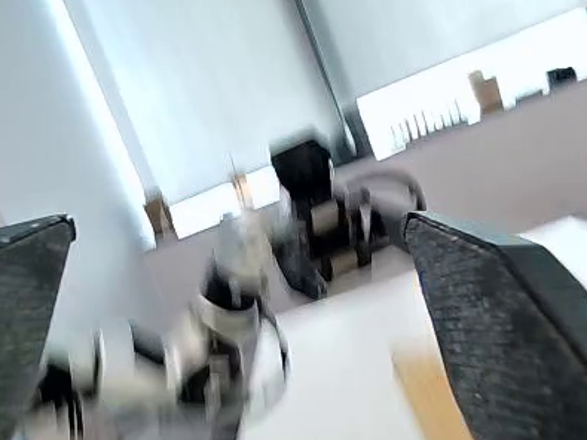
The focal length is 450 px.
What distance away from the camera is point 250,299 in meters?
0.426

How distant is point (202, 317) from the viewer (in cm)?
42.6

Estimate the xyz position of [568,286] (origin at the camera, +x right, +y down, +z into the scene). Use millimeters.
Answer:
(37, 9, 68)

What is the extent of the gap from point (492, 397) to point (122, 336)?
407 millimetres

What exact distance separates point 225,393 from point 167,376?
0.057 meters

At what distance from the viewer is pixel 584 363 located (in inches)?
2.29

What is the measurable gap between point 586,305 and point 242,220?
14.63 inches

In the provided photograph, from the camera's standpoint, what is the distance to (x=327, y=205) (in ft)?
1.040

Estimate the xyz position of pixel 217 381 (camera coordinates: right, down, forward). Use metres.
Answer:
(-0.072, 0.153, 0.424)

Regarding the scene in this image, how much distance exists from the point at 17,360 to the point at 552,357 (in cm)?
7.9

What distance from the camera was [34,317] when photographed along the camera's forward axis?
77 millimetres

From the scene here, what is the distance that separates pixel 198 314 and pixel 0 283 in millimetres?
375

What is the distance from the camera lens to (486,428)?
77mm

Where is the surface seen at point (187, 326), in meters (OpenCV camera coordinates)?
(-0.104, 0.104, 0.434)

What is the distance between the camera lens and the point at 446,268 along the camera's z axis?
0.286ft

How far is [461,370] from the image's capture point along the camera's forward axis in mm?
83

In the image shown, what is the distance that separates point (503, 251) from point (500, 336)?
13 mm

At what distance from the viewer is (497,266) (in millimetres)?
72
